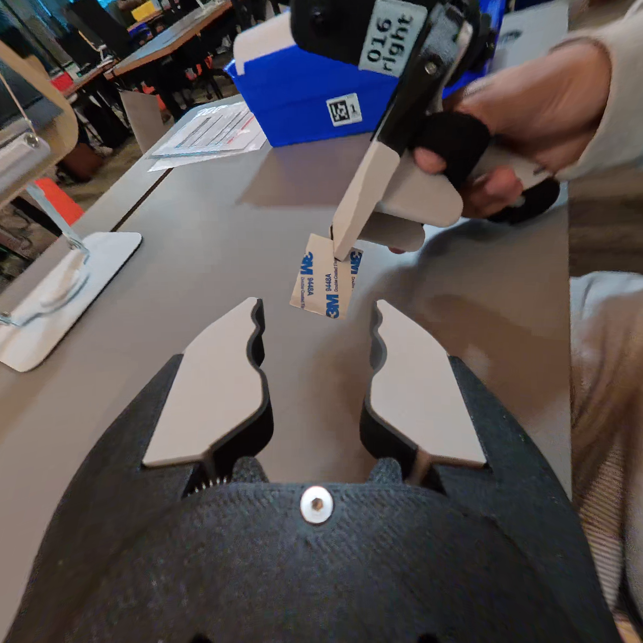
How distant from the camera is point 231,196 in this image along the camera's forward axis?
377 millimetres

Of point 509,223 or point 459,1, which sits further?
point 509,223

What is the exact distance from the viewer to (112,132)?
3602 mm

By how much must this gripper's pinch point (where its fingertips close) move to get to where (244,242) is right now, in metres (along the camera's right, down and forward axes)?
(-0.087, -0.081, 0.166)

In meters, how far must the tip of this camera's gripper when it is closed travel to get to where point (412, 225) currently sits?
0.090

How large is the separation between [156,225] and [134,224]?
0.203 feet

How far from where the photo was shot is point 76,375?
0.284 meters

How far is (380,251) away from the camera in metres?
0.237

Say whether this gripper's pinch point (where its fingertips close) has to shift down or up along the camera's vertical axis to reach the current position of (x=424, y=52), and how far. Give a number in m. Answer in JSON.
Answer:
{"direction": "up", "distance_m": 0.110}

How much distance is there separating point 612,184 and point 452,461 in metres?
1.528

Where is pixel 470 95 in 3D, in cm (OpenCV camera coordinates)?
(8.0, -12.1, 14.4)

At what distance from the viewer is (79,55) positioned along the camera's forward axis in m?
3.618

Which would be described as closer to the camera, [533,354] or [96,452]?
[96,452]

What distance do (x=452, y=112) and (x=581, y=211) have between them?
128.2cm

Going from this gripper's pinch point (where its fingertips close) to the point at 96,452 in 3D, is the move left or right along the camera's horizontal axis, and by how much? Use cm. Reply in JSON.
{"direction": "left", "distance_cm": 5.1}

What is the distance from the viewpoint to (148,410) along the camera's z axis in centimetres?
7.3

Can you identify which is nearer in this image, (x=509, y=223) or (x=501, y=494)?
(x=501, y=494)

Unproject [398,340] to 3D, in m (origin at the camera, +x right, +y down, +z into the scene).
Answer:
(0.028, 0.007, 0.098)

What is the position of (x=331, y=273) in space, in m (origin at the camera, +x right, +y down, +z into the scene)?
(0.005, -0.026, 0.144)

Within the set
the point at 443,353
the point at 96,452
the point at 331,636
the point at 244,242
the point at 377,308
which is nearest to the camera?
the point at 331,636

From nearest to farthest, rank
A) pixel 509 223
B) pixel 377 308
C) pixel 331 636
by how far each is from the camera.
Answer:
pixel 331 636 → pixel 377 308 → pixel 509 223

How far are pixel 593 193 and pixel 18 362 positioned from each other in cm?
164.5

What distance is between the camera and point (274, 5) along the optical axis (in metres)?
1.010

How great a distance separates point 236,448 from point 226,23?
2.949m

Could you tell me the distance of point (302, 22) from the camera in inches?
6.52

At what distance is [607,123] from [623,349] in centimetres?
16.0

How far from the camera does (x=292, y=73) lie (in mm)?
311
